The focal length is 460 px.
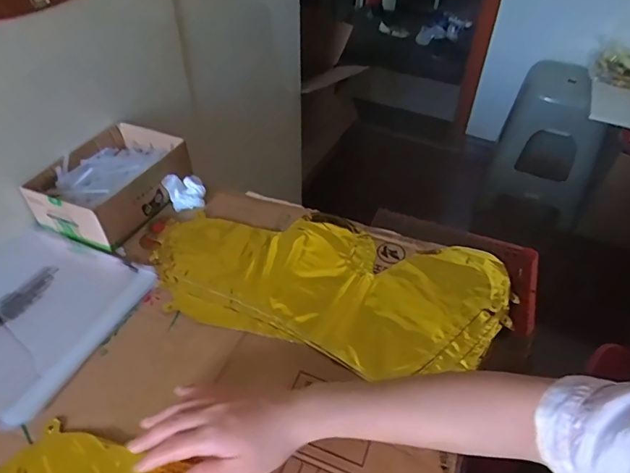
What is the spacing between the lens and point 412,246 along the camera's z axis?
63.6 centimetres

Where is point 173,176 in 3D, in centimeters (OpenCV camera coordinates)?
(-20.4, -8.7, 66.3)

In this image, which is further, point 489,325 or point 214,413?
point 489,325

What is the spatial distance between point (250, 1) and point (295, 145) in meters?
0.444

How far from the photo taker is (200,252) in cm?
61.5

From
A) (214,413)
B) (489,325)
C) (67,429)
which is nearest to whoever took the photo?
(214,413)

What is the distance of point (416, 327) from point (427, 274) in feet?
0.281

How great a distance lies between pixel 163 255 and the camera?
599 millimetres

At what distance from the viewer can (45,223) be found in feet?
2.047

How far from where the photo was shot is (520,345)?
768 mm

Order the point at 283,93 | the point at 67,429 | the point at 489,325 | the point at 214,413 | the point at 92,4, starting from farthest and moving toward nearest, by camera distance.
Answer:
the point at 283,93, the point at 92,4, the point at 489,325, the point at 67,429, the point at 214,413

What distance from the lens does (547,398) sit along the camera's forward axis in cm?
36.5

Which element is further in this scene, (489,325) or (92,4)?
(92,4)

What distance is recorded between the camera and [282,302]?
21.29 inches

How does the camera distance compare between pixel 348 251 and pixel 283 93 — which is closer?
pixel 348 251

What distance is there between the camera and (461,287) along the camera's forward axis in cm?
57.6

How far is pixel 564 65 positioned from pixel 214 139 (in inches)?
79.07

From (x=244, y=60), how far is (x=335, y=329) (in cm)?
99.5

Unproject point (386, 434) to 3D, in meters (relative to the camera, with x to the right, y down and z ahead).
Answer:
(0.061, 0.167, 0.386)

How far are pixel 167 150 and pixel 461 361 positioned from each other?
504 mm

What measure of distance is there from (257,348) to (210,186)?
1.065 metres

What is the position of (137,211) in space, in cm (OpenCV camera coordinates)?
(-24.1, -3.5, 62.8)

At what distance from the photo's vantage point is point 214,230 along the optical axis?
63.8 centimetres
